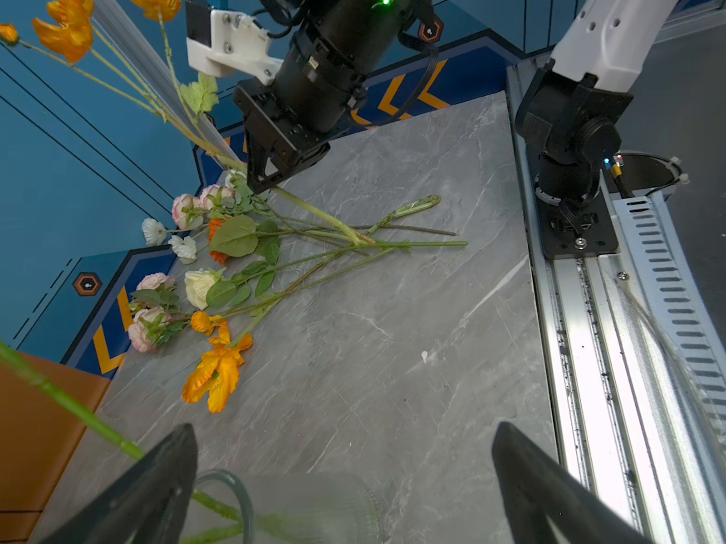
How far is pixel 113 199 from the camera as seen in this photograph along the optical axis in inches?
23.95

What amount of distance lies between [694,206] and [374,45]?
1.286 feet

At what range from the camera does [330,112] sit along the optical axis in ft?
0.762

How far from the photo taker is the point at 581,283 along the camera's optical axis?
35.9 centimetres

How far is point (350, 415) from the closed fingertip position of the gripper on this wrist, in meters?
0.296

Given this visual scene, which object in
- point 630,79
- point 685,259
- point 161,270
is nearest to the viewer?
point 630,79

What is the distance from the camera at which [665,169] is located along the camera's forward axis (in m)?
0.383

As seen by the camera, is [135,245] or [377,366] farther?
[135,245]

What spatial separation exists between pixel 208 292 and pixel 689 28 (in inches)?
33.41

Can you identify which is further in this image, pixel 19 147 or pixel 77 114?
pixel 77 114

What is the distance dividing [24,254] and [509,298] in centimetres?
75.3

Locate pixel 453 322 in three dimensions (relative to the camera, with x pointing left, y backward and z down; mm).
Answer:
(-109, -382, 57)

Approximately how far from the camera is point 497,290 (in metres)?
0.383

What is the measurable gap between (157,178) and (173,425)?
1.752 feet

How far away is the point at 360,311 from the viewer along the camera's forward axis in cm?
43.7

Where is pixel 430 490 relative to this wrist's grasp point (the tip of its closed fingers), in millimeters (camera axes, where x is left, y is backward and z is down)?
(-72, -211, 151)

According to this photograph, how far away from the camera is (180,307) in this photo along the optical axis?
59.3 centimetres

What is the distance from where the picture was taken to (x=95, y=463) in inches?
18.51

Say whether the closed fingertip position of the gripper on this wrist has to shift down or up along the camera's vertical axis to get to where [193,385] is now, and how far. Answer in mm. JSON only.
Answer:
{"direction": "down", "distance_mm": 60}

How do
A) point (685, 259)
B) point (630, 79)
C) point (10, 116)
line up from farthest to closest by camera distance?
point (10, 116)
point (685, 259)
point (630, 79)

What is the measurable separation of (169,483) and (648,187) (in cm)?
51.4

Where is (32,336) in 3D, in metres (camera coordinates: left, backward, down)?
(0.560, -0.484, 0.103)

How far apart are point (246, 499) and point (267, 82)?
263 millimetres

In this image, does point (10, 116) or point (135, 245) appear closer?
point (10, 116)

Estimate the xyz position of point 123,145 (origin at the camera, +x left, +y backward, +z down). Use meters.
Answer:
(0.525, -0.632, -0.259)

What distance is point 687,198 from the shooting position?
1.184 ft

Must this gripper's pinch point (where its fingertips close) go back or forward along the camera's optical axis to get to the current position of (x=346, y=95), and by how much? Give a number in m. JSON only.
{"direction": "forward", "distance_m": 0.130}
